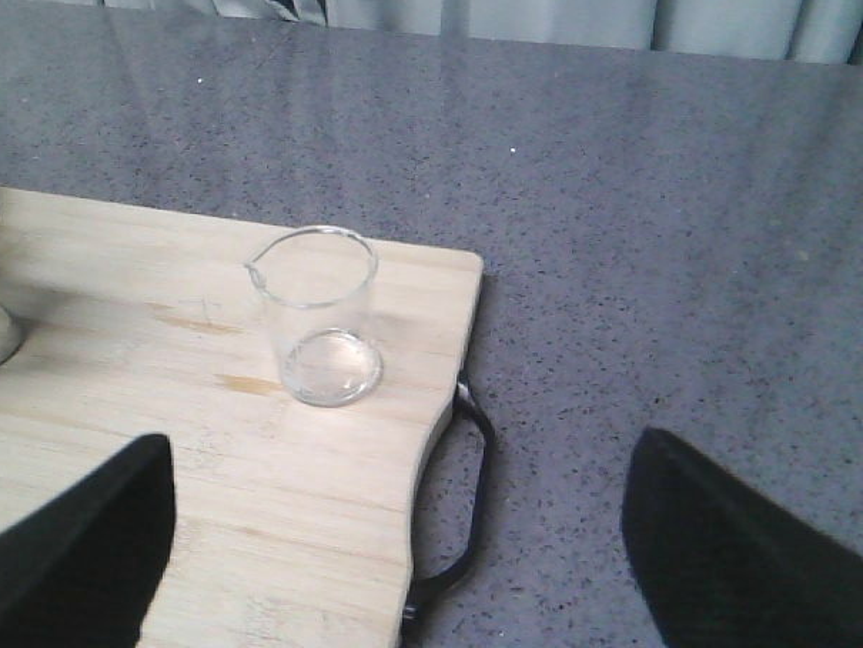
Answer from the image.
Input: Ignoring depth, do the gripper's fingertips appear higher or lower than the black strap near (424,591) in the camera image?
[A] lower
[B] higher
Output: [B]
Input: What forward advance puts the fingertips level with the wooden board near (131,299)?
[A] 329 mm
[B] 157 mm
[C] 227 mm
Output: [C]
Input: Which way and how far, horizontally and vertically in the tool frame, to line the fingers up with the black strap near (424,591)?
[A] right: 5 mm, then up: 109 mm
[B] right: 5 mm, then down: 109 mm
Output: [B]
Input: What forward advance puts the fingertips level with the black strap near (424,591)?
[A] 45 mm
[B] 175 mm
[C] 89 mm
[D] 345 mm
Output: [C]
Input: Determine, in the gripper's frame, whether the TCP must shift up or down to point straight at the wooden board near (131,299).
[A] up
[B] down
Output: [B]
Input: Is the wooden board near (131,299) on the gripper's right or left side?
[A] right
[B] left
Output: [B]
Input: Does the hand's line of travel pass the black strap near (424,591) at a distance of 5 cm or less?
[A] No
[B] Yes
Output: [A]
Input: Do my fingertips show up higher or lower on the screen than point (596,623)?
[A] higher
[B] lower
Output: [A]
